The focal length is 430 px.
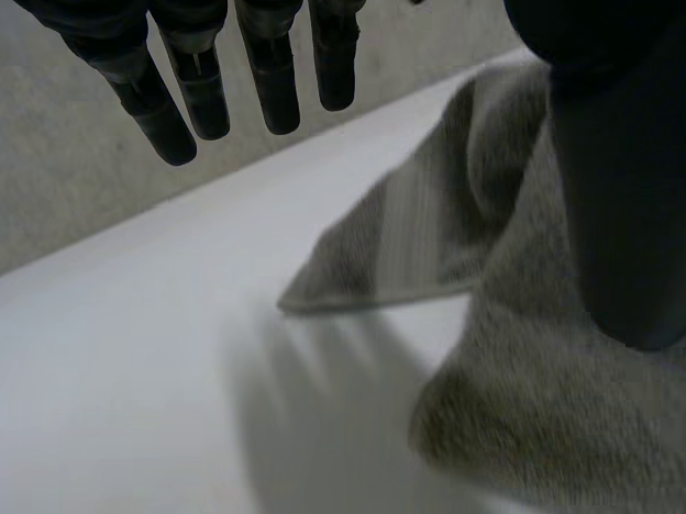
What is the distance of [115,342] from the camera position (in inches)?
14.48

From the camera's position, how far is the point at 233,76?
648mm

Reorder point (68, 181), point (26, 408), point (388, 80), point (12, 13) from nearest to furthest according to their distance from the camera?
1. point (26, 408)
2. point (12, 13)
3. point (68, 181)
4. point (388, 80)

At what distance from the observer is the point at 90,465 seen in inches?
9.89

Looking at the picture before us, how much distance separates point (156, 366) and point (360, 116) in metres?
0.555

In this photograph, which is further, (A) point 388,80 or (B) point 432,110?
(A) point 388,80

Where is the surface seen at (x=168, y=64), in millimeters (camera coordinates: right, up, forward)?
(-247, 274, 613)

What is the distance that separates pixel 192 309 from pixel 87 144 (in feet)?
1.276

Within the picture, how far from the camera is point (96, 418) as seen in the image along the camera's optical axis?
0.285 m

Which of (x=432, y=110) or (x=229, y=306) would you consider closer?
(x=229, y=306)

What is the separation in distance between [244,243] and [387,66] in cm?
44.6

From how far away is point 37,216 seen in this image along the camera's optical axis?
617 millimetres

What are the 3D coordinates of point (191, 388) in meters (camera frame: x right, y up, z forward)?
(-0.100, -0.087, 0.284)

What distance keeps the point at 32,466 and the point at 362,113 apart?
0.647 metres

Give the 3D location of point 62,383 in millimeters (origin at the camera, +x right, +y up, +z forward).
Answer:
(-220, -99, 334)

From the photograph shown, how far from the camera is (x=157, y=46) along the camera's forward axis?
1.957ft

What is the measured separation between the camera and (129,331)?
37.5cm

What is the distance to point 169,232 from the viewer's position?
559 millimetres

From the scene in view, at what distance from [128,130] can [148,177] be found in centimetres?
7.2

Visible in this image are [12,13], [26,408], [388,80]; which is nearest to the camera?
[26,408]

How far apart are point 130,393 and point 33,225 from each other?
45.9 centimetres

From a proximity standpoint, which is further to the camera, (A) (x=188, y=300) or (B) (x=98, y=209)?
(B) (x=98, y=209)

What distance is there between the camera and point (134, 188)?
65.1 cm
